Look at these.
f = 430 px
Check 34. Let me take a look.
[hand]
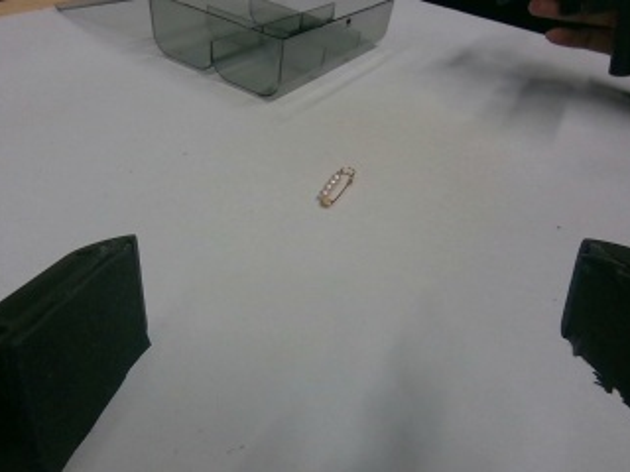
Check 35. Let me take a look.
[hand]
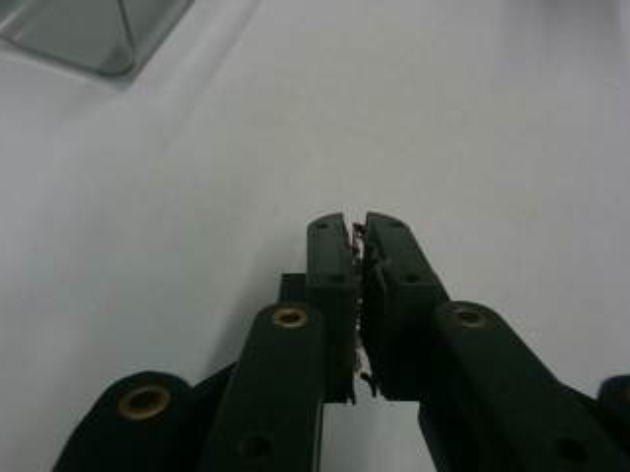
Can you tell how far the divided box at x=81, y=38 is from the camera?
15 centimeters

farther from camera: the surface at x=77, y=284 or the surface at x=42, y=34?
the surface at x=42, y=34

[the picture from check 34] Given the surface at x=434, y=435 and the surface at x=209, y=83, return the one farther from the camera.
the surface at x=209, y=83

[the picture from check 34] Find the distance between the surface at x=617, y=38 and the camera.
35 centimeters

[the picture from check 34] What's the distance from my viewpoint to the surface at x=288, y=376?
16 centimeters

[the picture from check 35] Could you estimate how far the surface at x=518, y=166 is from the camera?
16 centimeters

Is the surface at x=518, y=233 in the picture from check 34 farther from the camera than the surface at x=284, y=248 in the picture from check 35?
yes

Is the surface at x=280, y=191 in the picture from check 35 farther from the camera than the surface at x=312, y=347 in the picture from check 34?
no

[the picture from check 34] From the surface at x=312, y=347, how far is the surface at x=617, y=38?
37 centimeters

